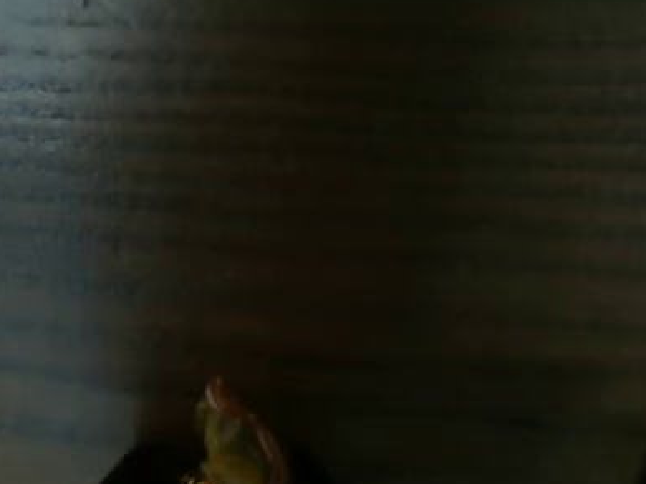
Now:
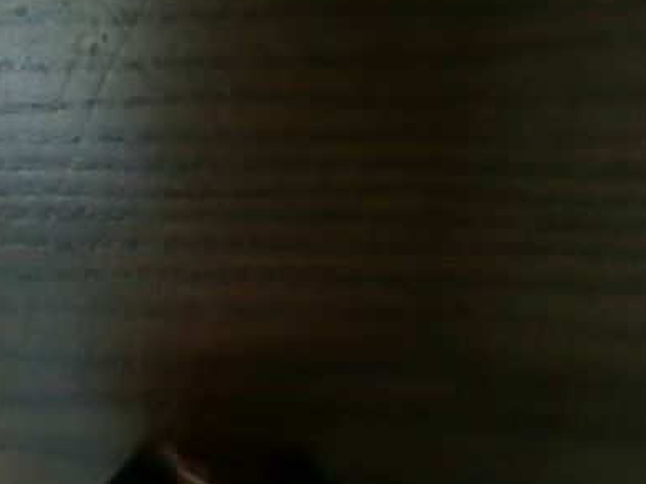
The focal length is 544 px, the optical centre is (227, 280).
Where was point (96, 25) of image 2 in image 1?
out of view
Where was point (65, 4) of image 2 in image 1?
out of view
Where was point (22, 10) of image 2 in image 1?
out of view
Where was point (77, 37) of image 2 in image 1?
out of view
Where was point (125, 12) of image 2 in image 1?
out of view
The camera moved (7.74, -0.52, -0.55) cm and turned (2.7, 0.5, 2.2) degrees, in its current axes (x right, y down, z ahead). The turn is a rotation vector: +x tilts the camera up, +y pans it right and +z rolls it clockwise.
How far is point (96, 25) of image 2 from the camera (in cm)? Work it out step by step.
Same point in image 1: out of view, so can't triangulate
Depth by eye ≈ 6.9 cm
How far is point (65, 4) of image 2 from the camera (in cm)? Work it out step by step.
Same point in image 1: out of view, so can't triangulate
Depth by eye ≈ 6.9 cm
